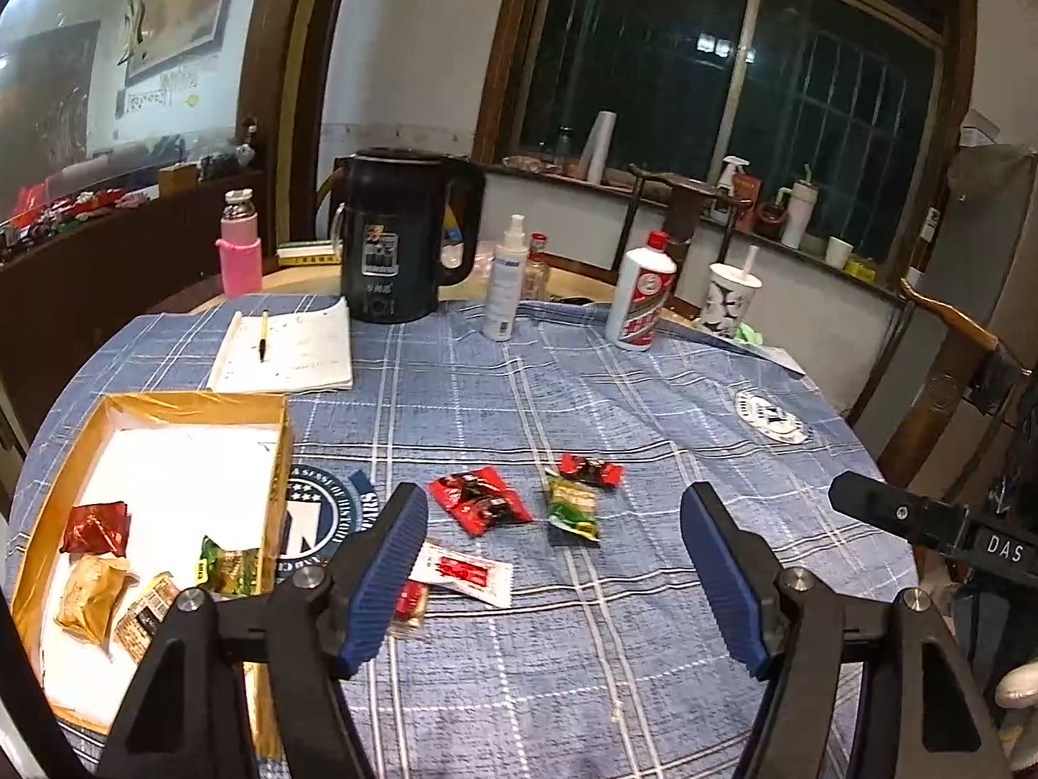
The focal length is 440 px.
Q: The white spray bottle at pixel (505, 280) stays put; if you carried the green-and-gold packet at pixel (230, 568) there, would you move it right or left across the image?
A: right
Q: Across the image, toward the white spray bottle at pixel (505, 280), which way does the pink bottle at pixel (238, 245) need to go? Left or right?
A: right
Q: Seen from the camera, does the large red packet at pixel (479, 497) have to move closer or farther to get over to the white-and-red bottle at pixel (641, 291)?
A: farther
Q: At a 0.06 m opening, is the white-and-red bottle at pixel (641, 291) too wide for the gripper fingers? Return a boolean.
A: true
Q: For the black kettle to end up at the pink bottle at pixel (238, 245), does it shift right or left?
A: left
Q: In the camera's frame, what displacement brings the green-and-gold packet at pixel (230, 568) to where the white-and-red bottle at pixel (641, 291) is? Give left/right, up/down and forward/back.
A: 0.340 m to the right / 0.249 m up / 0.403 m forward
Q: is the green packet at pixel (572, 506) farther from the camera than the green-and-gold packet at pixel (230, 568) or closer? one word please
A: farther
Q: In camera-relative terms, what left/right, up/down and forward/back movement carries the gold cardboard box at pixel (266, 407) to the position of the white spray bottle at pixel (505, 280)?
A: 0.206 m to the right / 0.154 m up / 0.215 m forward
